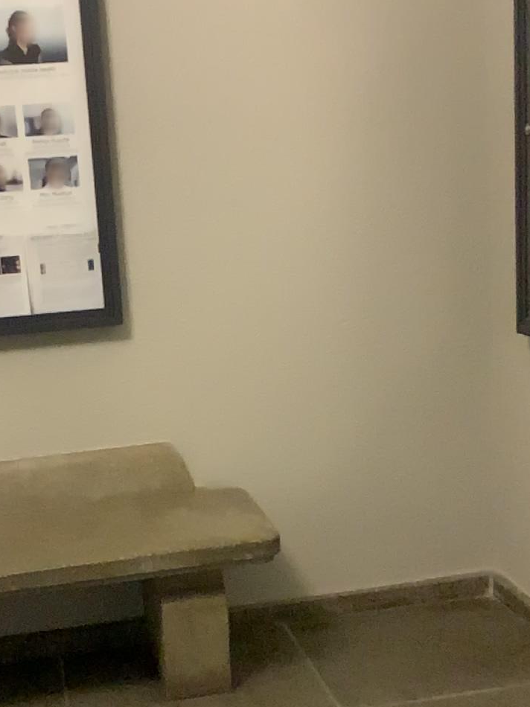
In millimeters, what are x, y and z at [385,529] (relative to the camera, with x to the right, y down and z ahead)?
(371, 546, 3681)

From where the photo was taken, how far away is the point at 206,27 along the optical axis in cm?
332

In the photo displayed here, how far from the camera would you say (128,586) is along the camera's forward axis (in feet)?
10.6

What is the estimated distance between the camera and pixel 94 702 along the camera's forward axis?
3134 mm

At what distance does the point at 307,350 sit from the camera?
3532mm

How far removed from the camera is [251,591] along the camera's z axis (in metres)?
3.64

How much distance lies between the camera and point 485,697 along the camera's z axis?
3.07 m

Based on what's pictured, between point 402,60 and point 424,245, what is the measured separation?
54cm

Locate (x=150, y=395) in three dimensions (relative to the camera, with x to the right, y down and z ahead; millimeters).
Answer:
(-335, 125, 3454)

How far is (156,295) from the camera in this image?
3415mm

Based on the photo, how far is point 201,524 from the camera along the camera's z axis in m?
3.21

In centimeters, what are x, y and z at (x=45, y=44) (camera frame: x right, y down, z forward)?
(-60, -85, 321)

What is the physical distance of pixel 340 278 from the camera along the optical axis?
3520mm
